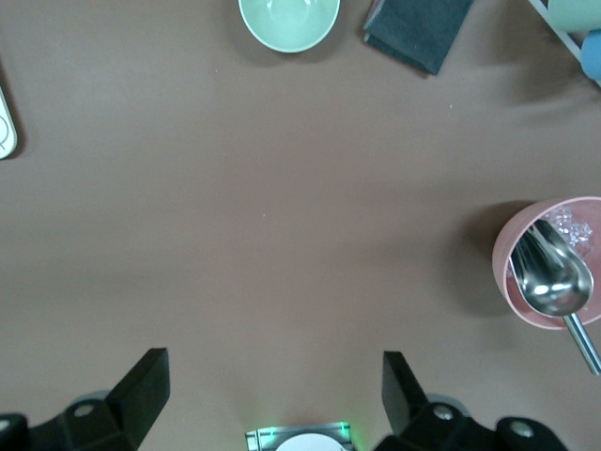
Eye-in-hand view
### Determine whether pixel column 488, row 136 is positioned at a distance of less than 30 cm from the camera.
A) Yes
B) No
B

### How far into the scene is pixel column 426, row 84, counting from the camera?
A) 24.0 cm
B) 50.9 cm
B

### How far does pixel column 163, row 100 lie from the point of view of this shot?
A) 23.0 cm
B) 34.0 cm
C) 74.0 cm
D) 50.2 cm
D

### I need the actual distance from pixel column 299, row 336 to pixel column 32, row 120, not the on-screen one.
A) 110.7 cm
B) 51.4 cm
B

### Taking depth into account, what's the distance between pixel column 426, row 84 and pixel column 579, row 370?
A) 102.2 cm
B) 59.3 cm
B

